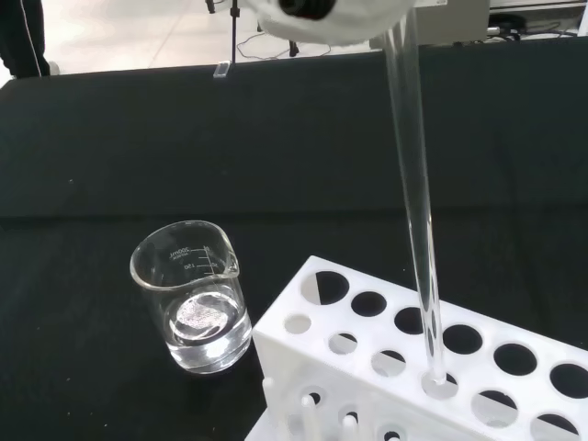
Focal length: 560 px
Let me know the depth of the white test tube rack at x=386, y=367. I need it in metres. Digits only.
0.317

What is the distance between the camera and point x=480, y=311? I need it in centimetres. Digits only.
43.4

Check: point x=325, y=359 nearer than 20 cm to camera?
no

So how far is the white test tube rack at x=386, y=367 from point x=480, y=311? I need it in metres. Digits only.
0.149

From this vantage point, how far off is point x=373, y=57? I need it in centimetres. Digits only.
78.1

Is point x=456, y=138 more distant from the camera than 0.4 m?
yes

